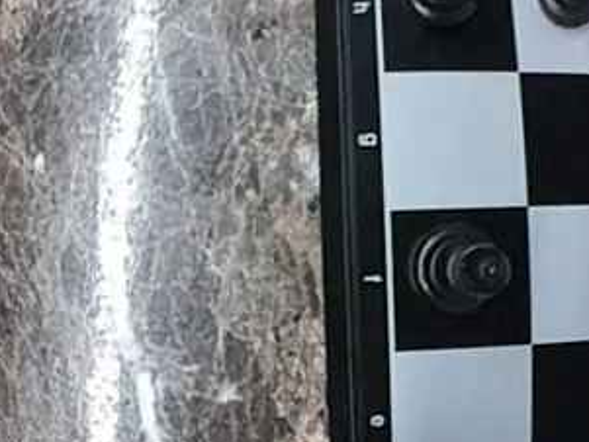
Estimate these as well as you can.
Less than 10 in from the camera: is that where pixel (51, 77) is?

Yes.

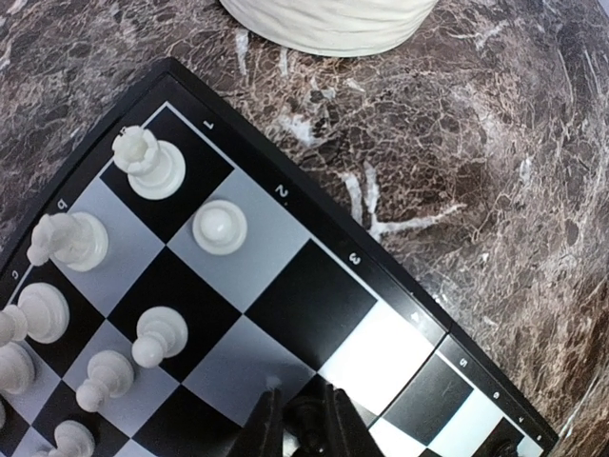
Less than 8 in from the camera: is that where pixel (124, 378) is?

Yes.

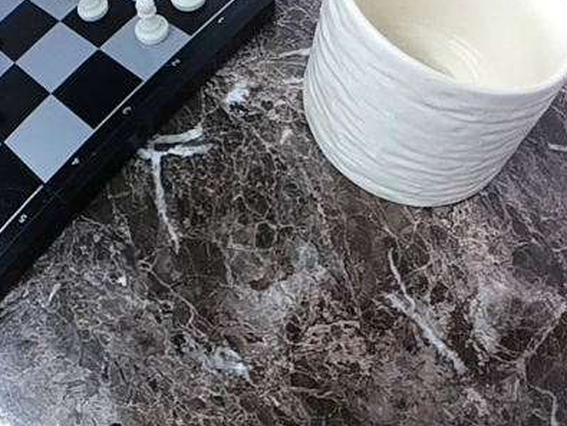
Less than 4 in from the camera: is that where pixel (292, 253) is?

No.

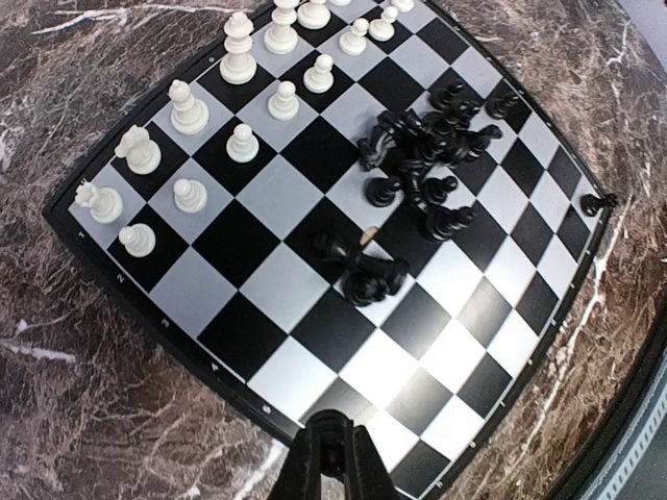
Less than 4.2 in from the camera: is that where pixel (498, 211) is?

No.

